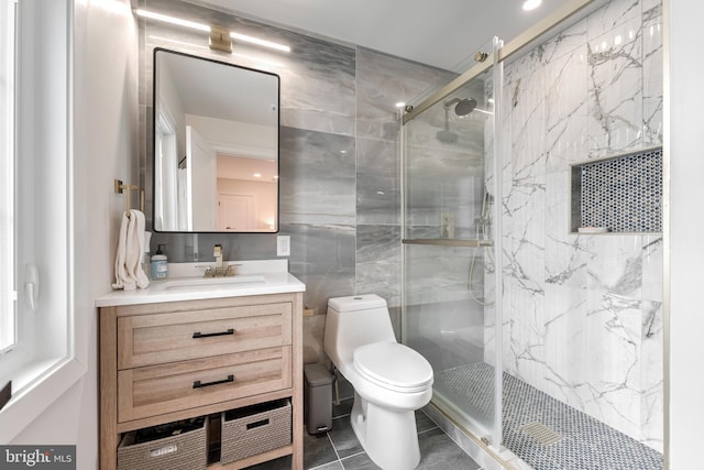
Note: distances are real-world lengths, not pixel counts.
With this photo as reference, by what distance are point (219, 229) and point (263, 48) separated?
1.17m

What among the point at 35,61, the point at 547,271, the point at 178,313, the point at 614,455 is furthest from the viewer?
the point at 547,271

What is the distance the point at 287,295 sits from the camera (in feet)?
4.38

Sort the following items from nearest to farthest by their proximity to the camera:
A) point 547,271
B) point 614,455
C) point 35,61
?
point 35,61 → point 614,455 → point 547,271

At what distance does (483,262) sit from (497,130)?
0.67m

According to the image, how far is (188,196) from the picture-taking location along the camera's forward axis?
5.21 feet

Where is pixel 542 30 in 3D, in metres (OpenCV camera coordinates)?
(0.79, -0.85, 1.19)

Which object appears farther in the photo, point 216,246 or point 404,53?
point 404,53

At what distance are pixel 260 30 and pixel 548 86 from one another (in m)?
1.93

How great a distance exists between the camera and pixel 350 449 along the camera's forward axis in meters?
1.54

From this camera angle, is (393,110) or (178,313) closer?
(178,313)

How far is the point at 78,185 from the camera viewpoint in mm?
930

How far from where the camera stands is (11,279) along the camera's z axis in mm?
791

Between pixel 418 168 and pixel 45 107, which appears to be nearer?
pixel 45 107

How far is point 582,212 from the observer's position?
182cm

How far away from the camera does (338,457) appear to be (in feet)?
4.87

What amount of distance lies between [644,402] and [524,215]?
3.97 feet

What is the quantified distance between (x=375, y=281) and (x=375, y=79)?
1.48 metres

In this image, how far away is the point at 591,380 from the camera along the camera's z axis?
5.61ft

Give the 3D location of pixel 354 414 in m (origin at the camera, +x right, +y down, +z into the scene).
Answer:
(0.02, 1.06, 1.70)

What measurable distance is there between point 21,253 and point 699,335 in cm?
180

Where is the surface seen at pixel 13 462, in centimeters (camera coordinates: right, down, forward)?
(-81, 54, 69)

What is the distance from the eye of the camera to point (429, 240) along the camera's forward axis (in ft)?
6.34
